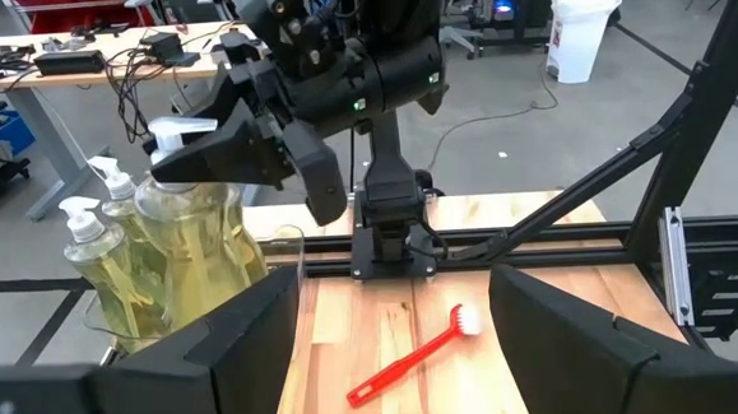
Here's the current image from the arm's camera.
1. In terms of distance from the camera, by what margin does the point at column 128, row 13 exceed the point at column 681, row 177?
~3189 mm
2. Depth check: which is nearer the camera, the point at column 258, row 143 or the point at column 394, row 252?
the point at column 258, row 143
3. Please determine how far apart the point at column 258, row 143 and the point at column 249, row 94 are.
~49 mm
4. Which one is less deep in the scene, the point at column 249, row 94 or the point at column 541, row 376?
the point at column 541, row 376
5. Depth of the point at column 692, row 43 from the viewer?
~3528 mm
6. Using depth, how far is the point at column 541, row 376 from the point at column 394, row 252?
~527 mm
